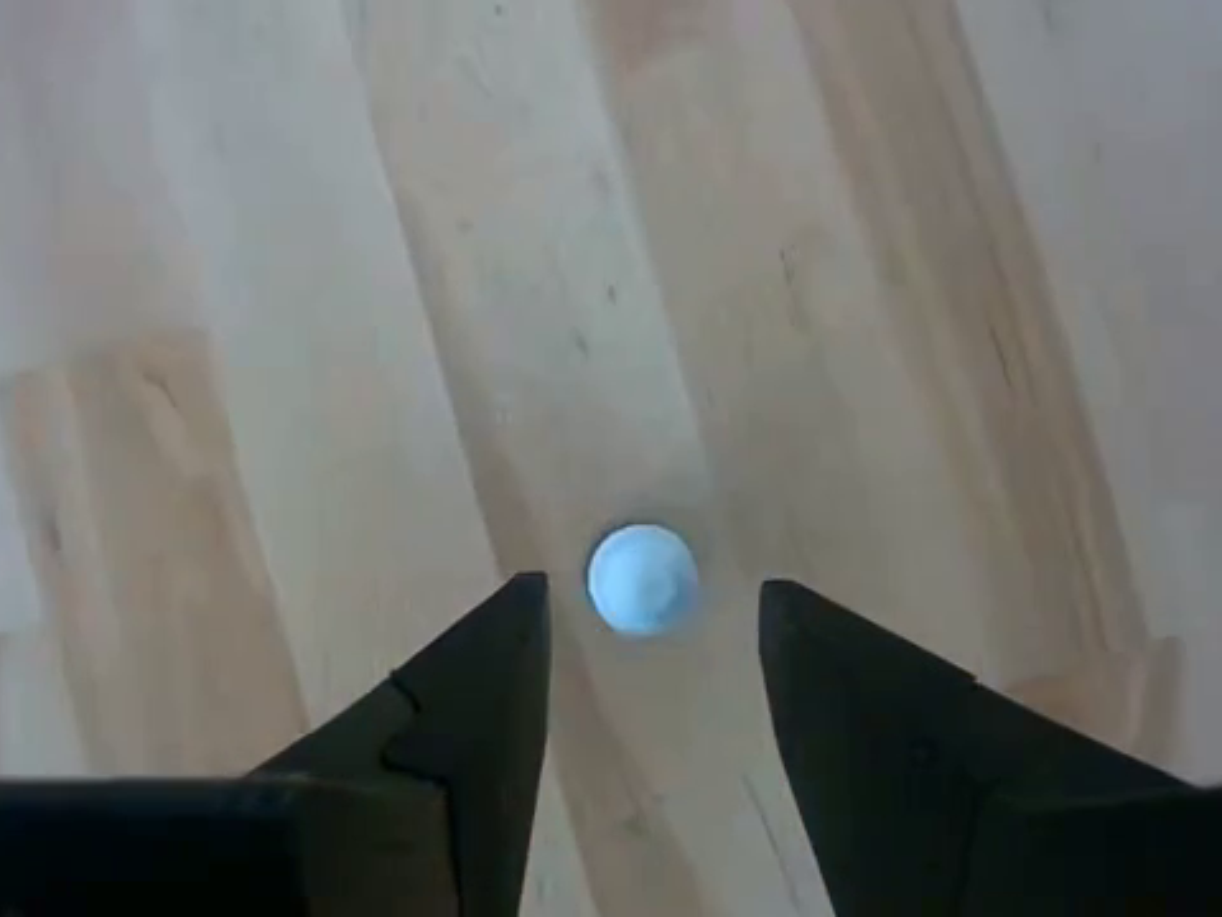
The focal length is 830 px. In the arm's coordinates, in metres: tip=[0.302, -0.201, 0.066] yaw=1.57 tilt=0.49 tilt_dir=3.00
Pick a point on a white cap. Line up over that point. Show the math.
White cap: pixel (640, 569)
Where the gripper would land: (637, 605)
Gap right in the picture ≈ 0.001 m
Gap up in the picture ≈ 0.006 m
Picture right, in the arm's axes = (cos(yaw), sin(yaw)) = (cos(1.57), sin(1.57)) = (0.001, 1.000)
Picture up, in the arm's axes = (-sin(yaw), cos(yaw)) = (-1.000, 0.001)
Move = gap right * picture right + gap up * picture up = 0.001 * (0.001, 1.000) + 0.006 * (-1.000, 0.001) = (-0.006, 0.001) m
Goal = tip + move = (0.302, -0.201) + (-0.006, 0.001) = (0.296, -0.200) m
Distance to move = sqrt((-0.006)^2 + 0.001^2) = 0.006 m
Already lined up (within 0.02 m)? 0.006 < 0.02, so yes
